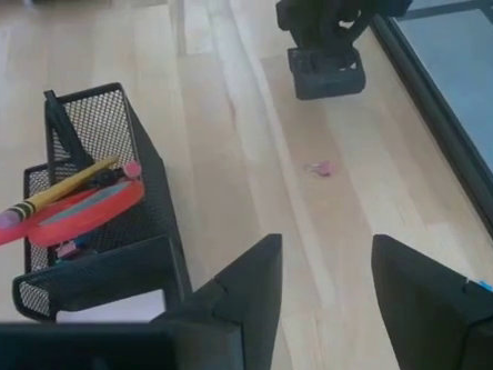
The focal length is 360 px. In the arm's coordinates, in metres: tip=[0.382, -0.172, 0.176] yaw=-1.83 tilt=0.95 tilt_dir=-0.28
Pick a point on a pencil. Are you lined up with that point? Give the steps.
Pencil: at (61, 190)
Spot straight below the gripper: (296, 362)
Offset right in the image ~ -0.128 m
Offset up in the image ~ 0.060 m
Image right, in the arm's axes = (cos(yaw), sin(yaw)) = (cos(-1.83), sin(-1.83)) = (-0.256, -0.967)
Image up, in the arm's axes = (-sin(yaw), cos(yaw)) = (0.967, -0.256)
Move = offset right * image right + offset up * image up = -0.128 * (-0.256, -0.967) + 0.060 * (0.967, -0.256) = (0.091, 0.108) m
New position = tip + move = (0.382, -0.172) + (0.091, 0.108) = (0.473, -0.064) m
Distance to move = sqrt(0.091**2 + 0.108**2) = 0.141 m
Lined up (within 0.02 m)? 0.141 >= 0.02, so no
